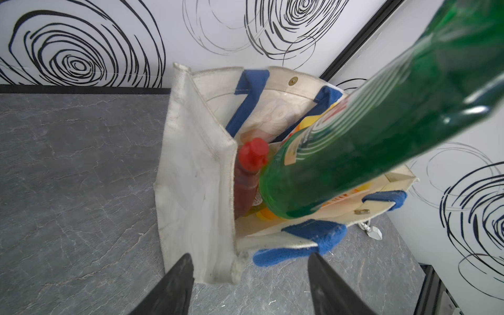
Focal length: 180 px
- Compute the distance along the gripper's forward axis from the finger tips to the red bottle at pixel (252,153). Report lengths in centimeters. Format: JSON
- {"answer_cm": 10.0}
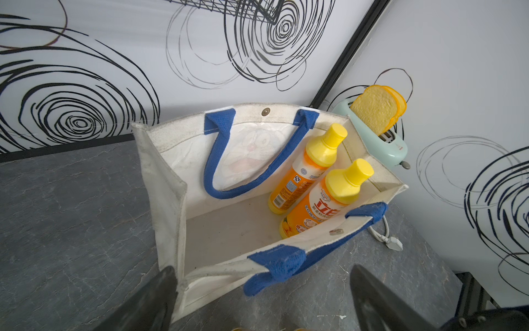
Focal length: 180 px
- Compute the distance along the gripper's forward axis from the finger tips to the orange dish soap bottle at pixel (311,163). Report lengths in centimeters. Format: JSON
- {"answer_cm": 21.3}
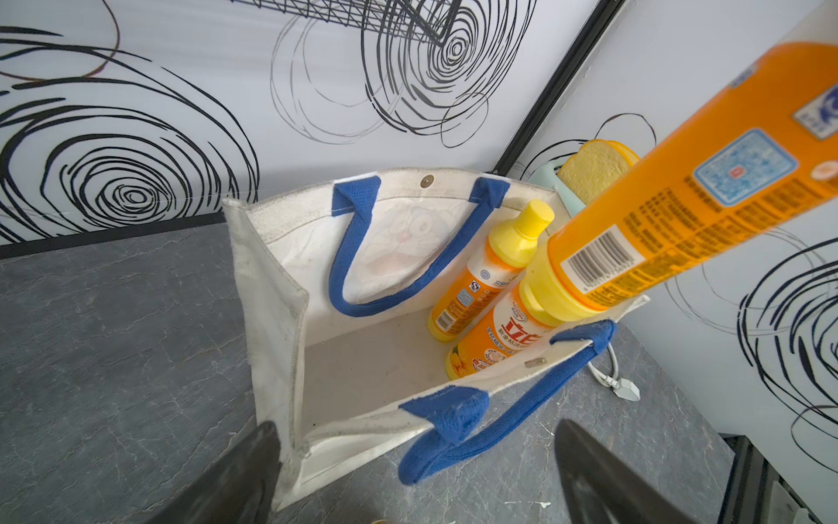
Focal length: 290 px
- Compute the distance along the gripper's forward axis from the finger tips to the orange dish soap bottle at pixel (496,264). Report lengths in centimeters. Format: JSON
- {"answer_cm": 21.5}
